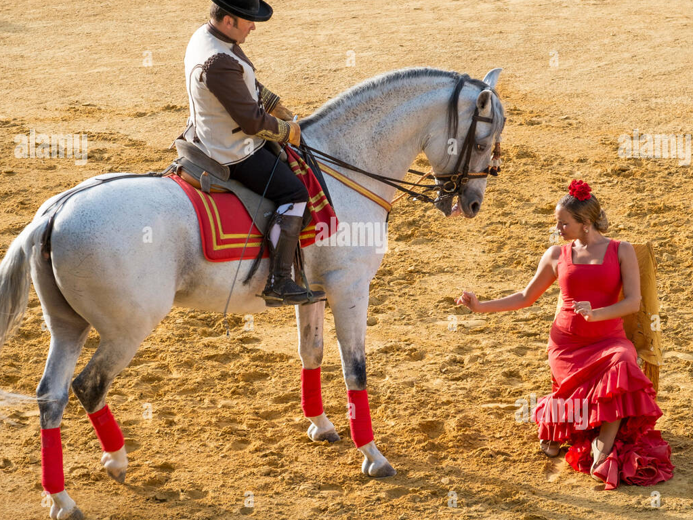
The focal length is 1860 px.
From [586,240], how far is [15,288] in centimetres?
401

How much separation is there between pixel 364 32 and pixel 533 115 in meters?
7.48

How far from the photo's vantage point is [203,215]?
11894mm

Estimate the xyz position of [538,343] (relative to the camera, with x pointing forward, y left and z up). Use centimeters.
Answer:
(1746, -181, -78)

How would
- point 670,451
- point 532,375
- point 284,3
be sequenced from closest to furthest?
point 670,451, point 532,375, point 284,3

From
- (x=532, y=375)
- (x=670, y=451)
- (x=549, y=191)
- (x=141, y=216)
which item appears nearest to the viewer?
(x=141, y=216)

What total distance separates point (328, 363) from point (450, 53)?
1696cm

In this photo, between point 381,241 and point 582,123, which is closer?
point 381,241

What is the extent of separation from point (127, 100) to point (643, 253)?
1816cm

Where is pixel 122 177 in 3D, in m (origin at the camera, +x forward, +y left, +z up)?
(12.03, 1.45, 0.53)

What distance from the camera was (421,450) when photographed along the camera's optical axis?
46.5 feet

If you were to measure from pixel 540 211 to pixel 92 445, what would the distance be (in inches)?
385

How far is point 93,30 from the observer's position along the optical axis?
121 feet

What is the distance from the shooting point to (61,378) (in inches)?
464

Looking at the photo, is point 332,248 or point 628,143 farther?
point 628,143

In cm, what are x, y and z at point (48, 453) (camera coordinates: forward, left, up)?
(1191, 191, -124)

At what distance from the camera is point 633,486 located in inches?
511

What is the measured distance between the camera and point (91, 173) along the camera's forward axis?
24983 millimetres

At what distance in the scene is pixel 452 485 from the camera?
1323 centimetres

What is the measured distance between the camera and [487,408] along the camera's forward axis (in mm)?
15281

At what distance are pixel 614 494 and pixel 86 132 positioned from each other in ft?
53.8

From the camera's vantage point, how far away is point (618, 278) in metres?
13.0

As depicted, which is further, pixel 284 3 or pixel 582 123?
pixel 284 3
